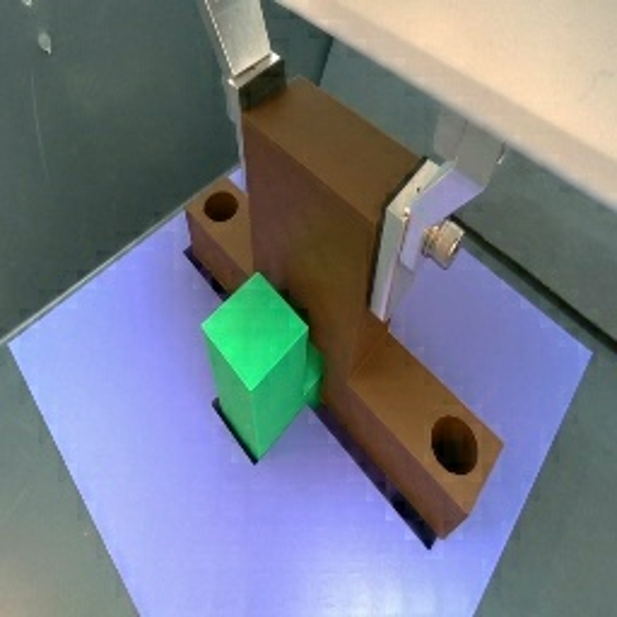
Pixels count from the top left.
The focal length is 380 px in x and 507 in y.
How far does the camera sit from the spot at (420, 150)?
Approximately 34.2cm.

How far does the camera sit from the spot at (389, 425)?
Approximately 15.5cm.

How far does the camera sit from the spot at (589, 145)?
Approximately 6.0cm.

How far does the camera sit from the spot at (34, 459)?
Approximately 22.5cm.

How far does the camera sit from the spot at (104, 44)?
Approximately 25.4cm.

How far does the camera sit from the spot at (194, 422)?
Approximately 18.4cm.

